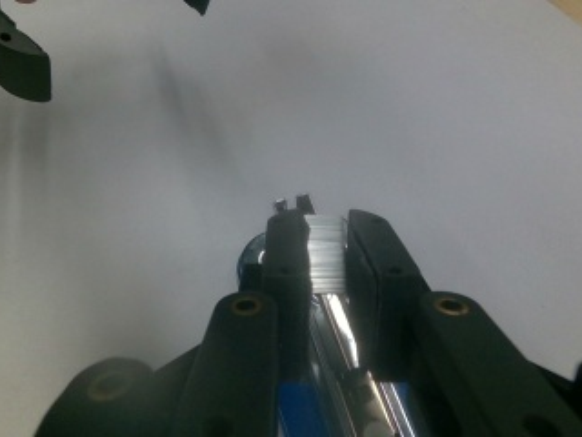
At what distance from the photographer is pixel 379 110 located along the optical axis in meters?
0.24

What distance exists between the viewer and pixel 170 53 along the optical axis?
286 millimetres

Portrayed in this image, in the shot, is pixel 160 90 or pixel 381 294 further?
pixel 160 90

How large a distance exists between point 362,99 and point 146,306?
170 mm

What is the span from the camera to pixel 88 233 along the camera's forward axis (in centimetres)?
20.0

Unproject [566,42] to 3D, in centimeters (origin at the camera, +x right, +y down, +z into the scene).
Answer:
(18.1, -11.5, 25.8)

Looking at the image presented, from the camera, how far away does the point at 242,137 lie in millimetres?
232

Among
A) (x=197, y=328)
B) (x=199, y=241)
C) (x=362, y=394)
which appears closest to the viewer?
(x=362, y=394)

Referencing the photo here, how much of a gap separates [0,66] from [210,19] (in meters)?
0.22

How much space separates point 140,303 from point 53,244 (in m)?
0.06

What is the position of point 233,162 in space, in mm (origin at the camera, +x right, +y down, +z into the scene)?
(-32, -31, 220)

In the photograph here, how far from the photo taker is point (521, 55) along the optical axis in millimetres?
255

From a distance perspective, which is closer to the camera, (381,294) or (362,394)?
(381,294)

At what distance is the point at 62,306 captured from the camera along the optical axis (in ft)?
0.58

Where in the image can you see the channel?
(350, 355)

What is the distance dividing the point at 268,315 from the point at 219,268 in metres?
0.12

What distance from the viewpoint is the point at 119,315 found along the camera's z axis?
173 millimetres

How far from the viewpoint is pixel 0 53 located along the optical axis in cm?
11.9
